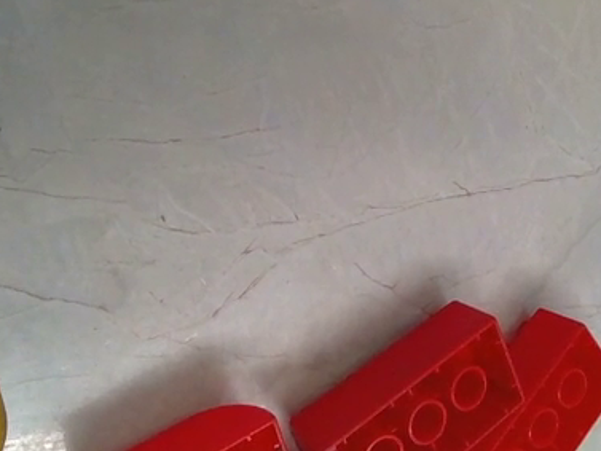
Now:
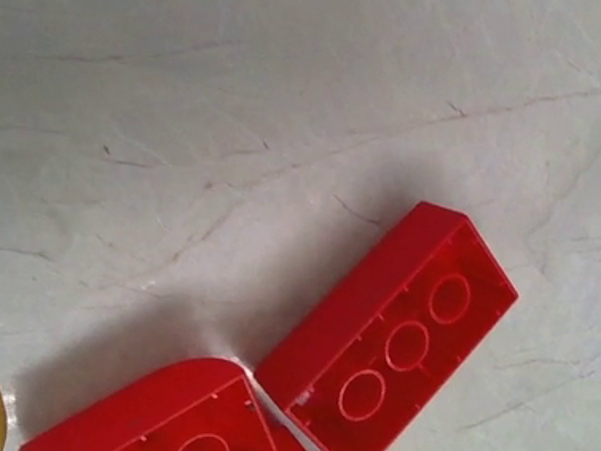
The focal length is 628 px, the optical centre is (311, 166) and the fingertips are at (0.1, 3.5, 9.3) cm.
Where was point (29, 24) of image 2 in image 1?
[106, 112]
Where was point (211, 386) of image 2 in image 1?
[246, 430]
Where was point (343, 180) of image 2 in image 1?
[362, 249]
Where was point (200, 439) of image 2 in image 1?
out of view
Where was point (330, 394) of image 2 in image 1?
out of view
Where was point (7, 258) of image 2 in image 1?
[74, 310]
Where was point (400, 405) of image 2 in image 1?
out of view
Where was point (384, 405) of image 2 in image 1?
out of view
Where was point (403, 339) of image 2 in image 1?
[425, 416]
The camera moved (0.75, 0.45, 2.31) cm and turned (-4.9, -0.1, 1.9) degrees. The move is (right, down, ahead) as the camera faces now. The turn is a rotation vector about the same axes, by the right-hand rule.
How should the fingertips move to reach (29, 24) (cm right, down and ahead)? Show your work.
Same point in image 1: (106, 112)
Lens distortion: small
Without the rotation = (106, 112) rotated by (4.9, 0.1, -1.9) degrees = (102, 64)
Shift in x = 102 - 29 = 73 px
Pixels from centre = 102 - 311 = -209 px
Depth = (focal length * move right - pixels from centre * move ahead) / shift = (628 * 0.75 - (-209) * 2.31) / 73 = (471 - (-482.79)) / 73 = 953.79 / 73 = 13.1 cm
Right of the camera = (x - centre x) * depth / focal length = (29 - 311) * 13.1 / 628 = -5.9 cm
Down from the camera = (y - centre y) * depth / focal length = (24 - 166) * 13.1 / 628 = -3.0 cm
Offset = (right, down, depth) - fingertips = (-5.9, -3.0, 13.1) - (0.1, 3.5, 9.3) = (-6.0, -6.5, 3.8) cm
Between the fingers? no
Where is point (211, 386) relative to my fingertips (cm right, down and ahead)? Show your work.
Same point in image 1: (246, 430)
Lens distortion: small
Without the rotation = (246, 430) rotated by (4.9, 0.1, -1.9) degrees = (257, 371)
Shift in x = 257 - 211 = 46 px
Pixels from centre = 257 - 311 = -54 px
Depth = (focal length * move right - pixels from centre * move ahead) / shift = (628 * 0.75 - (-54) * 2.31) / 46 = (471 - (-124.74)) / 46 = 595.74 / 46 = 13.0 cm
Right of the camera = (x - centre x) * depth / focal length = (211 - 311) * 13.0 / 628 = -2.1 cm
Down from the camera = (y - centre y) * depth / focal length = (386 - 166) * 13.0 / 628 = 4.6 cm
Offset = (right, down, depth) - fingertips = (-2.1, 4.6, 13.0) - (0.1, 3.5, 9.3) = (-2.2, 1.1, 3.7) cm
Between the fingers? no
